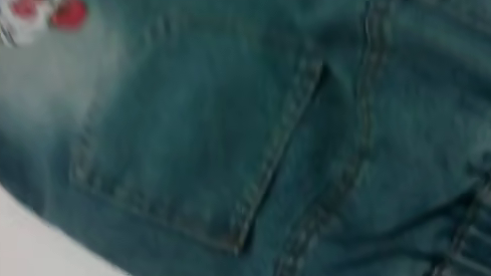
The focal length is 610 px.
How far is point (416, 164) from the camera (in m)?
0.28
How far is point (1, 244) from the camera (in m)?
0.37
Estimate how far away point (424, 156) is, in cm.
28.2
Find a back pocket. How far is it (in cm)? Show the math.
Location: (183, 144)
Edge pixels: (148, 218), (234, 32)
Apparent span = sqrt((234 - 148)^2 + (218 - 32)^2) = 205 px
Real span: about 11.5 cm
Depth = focal length * real span / apparent span = 610 * 11.5 / 205 = 34.2 cm
